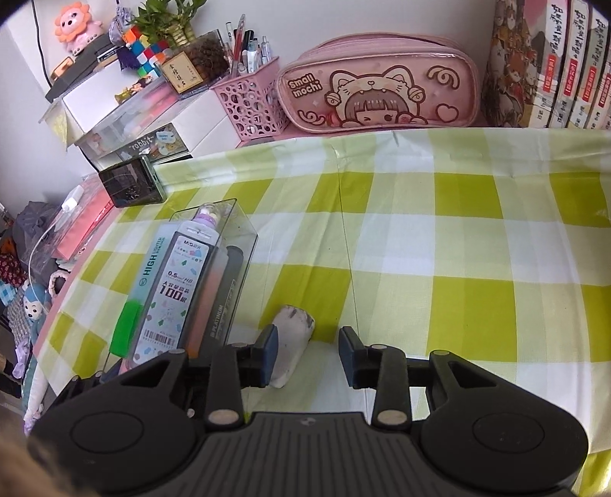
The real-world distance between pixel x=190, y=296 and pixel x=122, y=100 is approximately 32.3 centimeters.
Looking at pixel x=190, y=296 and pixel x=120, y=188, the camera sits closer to pixel x=190, y=296.
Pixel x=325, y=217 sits 23.4 centimeters from the camera.
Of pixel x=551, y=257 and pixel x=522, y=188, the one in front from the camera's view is pixel x=551, y=257.
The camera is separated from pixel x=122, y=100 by 29.6 centimeters.
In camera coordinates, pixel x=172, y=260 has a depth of 17.3 centimeters.
